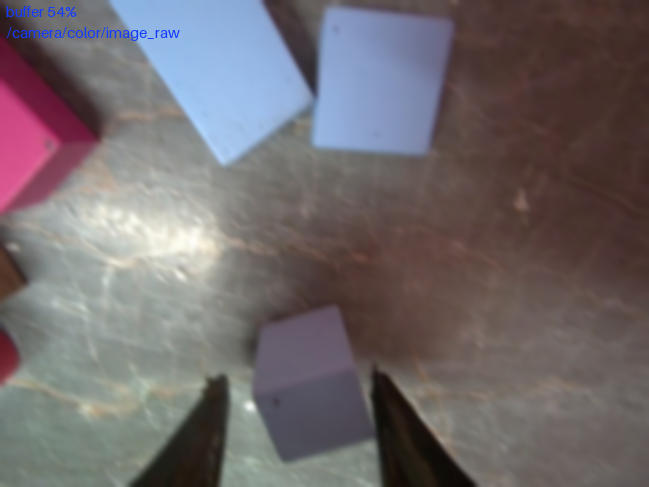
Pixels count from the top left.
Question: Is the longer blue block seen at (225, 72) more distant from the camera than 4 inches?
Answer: Nope

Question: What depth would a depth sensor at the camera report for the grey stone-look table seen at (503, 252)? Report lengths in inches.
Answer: 4.1

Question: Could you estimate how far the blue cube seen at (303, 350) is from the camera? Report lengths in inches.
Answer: 3.3

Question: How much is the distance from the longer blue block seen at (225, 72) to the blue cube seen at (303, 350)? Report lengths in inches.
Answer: 2.9

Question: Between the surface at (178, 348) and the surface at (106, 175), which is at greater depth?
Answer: surface at (178, 348)

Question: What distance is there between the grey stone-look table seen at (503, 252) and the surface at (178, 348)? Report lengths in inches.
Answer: 4.9

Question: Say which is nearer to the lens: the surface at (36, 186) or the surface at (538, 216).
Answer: surface at (36, 186)

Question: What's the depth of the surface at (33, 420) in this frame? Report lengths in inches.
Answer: 4.1

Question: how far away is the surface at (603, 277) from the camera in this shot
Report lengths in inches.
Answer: 4.5

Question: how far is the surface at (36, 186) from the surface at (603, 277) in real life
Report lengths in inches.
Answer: 7.5

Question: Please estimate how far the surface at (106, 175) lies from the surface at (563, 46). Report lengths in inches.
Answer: 5.5

